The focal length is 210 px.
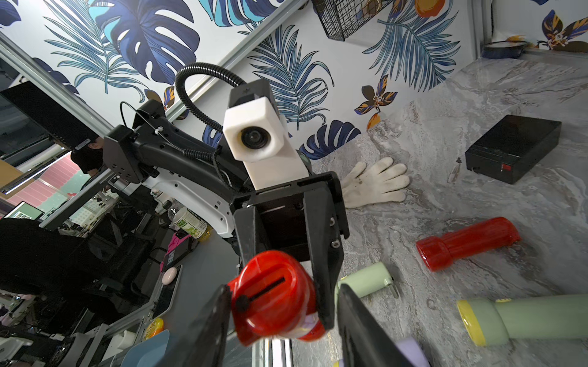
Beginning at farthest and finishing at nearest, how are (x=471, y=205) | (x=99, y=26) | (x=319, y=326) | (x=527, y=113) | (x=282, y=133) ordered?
(x=99, y=26), (x=527, y=113), (x=471, y=205), (x=282, y=133), (x=319, y=326)

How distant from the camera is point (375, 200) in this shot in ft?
1.555

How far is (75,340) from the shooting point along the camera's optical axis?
2.271 ft

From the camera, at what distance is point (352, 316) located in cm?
7.6

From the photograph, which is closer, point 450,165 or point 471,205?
point 471,205

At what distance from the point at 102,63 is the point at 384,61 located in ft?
2.589

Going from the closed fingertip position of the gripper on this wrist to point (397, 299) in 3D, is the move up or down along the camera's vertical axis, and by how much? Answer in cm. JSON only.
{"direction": "down", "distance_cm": 13.1}

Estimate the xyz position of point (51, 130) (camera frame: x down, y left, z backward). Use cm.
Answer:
(-14.0, 70.7, -62.2)

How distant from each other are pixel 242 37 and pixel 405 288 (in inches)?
25.11

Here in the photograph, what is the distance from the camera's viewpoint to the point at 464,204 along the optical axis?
366 mm

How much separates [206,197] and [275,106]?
12.59 inches

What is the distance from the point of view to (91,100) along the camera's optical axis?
1.936ft

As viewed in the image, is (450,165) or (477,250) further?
(450,165)

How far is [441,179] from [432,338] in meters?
0.272

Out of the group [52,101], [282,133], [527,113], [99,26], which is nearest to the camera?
[282,133]

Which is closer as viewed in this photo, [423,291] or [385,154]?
[423,291]

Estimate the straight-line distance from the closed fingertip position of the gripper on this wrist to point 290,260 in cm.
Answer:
1.5

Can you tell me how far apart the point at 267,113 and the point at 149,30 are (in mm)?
592

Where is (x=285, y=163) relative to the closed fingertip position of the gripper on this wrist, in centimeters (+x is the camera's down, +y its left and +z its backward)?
(-6.4, 0.0, -8.1)

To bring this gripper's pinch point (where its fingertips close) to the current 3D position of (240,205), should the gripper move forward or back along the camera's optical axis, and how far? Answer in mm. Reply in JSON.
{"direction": "forward", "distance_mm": 99}

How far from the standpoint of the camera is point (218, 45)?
0.547 meters

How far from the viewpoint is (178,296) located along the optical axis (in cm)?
66.7

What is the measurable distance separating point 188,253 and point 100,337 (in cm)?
39.6

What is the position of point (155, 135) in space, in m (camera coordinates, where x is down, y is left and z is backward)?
(-0.061, 0.191, -0.303)

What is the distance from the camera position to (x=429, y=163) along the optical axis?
0.458 metres

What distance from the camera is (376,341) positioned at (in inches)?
2.46

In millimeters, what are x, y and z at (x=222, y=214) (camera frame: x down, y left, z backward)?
(69, 131, -435)
